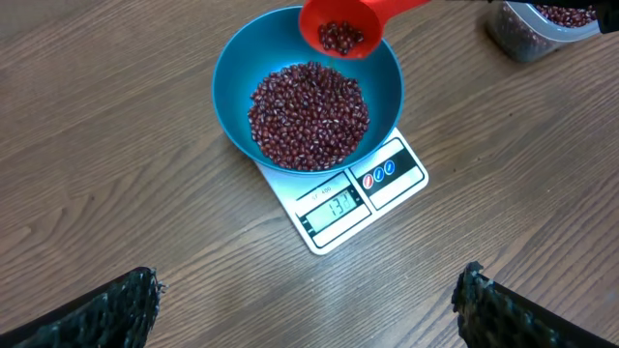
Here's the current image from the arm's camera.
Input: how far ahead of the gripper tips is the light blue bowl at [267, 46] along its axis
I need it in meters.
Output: The along-axis distance from the fingertips to the light blue bowl at [267, 46] works out to 0.276 m.
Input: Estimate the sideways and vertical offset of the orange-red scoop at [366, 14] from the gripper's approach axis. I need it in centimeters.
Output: The alignment correction needed for the orange-red scoop at [366, 14] in gripper coordinates is 4.0 cm to the right and 7.7 cm up.
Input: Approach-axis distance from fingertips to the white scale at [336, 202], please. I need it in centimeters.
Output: The white scale at [336, 202] lies ahead of the gripper tips, along the gripper axis, by 21.4 cm.
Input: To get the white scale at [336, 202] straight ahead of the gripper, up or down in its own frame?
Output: In gripper coordinates, the vertical direction toward the white scale at [336, 202] is down.
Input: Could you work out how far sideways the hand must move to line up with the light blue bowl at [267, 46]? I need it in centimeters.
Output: The side offset from the fingertips to the light blue bowl at [267, 46] works out to 4.5 cm to the left.
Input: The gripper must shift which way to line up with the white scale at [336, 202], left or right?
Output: To bring the tool in line with the white scale at [336, 202], nudge it right.
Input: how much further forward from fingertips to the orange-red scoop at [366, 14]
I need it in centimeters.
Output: The forward offset of the orange-red scoop at [366, 14] from the gripper's fingertips along the tool axis is 18.5 cm.
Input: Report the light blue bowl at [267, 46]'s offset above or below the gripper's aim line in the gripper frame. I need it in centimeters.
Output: The TCP, moving up or down in the gripper's frame to center on the light blue bowl at [267, 46], needs to go 4.9 cm up.
